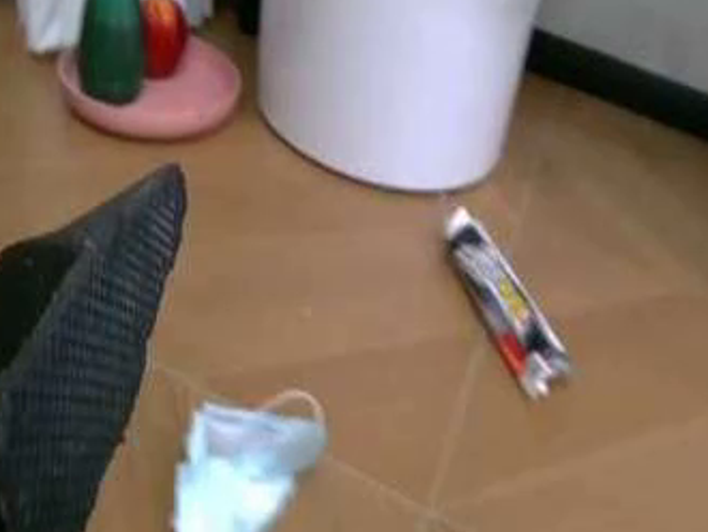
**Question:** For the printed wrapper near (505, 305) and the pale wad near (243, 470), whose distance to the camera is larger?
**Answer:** The printed wrapper is deeper.

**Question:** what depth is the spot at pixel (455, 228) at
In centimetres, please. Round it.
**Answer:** That's 74 cm.

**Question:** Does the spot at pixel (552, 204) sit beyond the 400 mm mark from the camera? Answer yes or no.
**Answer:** yes

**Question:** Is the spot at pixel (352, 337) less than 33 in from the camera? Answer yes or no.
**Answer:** yes

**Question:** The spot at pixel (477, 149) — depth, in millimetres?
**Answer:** Approximately 846 mm.

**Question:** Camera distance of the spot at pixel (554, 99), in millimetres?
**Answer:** Around 1130 mm.

